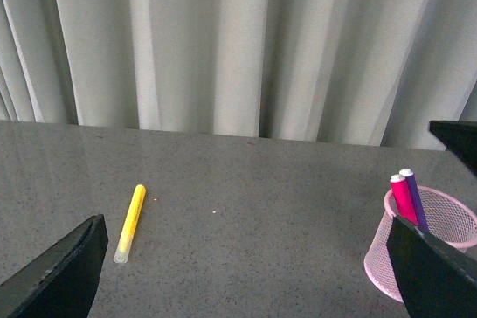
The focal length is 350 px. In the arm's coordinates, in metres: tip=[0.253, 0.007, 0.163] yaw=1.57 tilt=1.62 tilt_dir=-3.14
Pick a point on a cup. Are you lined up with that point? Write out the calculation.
Cup: at (457, 221)
Going straight down, the gripper lands: below the picture
Error right in the picture ≈ 0.250 m
Error up in the picture ≈ 0.207 m
Picture right, in the arm's axes = (cos(yaw), sin(yaw)) = (cos(1.57), sin(1.57)) = (0.001, 1.000)
Picture up, in the arm's axes = (-sin(yaw), cos(yaw)) = (-1.000, 0.001)
Move = error right × picture right + error up × picture up = 0.250 × (0.001, 1.000) + 0.207 × (-1.000, 0.001) = (-0.207, 0.250) m
Goal = tip + move = (0.253, 0.007) + (-0.207, 0.250) = (0.046, 0.257) m
Length of the move = √((-0.207)² + 0.250²) = 0.325 m
Lined up (within 0.02 m)? 0.325 ≥ 0.02, so no
